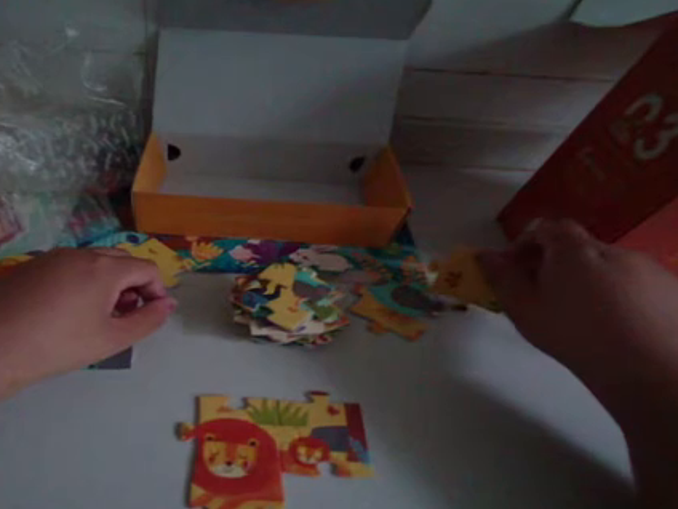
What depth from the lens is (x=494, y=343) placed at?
0.40 meters

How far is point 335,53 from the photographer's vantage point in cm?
47.0

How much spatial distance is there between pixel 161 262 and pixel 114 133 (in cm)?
15.9

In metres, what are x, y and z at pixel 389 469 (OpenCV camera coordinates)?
(0.028, 0.166, 0.299)

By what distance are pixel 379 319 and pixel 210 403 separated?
0.15 m

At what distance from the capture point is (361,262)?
44.0 centimetres

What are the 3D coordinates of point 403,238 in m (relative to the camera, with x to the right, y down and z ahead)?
(0.052, -0.017, 0.472)

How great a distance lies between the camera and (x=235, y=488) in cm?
26.4

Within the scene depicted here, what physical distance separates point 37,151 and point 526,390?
408mm

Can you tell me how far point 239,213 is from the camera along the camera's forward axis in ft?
1.40

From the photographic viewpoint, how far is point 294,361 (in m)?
0.34

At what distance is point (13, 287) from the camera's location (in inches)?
8.77

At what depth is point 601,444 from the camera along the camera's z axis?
0.35m

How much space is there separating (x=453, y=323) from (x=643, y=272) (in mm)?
121

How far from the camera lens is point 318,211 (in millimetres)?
440

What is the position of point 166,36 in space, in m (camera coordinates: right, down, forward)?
(-0.152, -0.256, 0.427)

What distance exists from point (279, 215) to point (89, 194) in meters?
0.18
